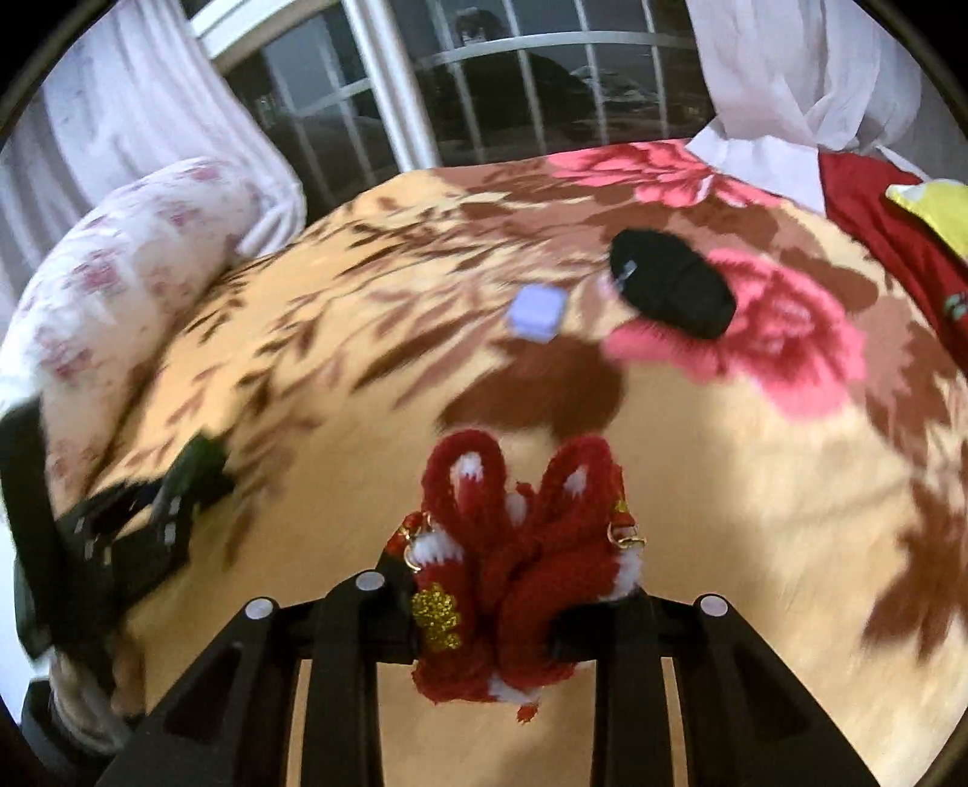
Teleop here, how wide is the small lilac box so I can set the jaws?
A: 33 mm
B: 55 mm
C: 89 mm
D: 145 mm
A: 33 mm
Does the small lilac box or the black oval pouch sit farther from the camera?
A: the black oval pouch
B: the small lilac box
B: the small lilac box
